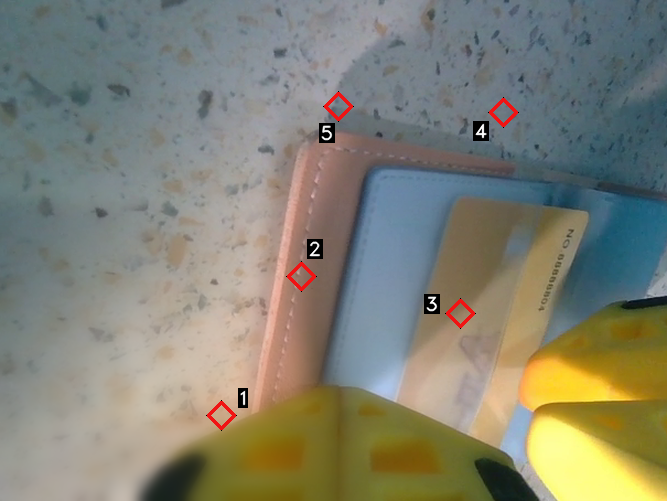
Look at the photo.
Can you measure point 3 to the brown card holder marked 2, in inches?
1.7in.
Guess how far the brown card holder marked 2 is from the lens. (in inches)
3.3in.
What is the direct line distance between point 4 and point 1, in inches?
3.7in.
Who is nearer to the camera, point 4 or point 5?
Point 5.
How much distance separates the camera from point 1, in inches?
3.5in.
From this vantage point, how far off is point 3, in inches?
4.1in.
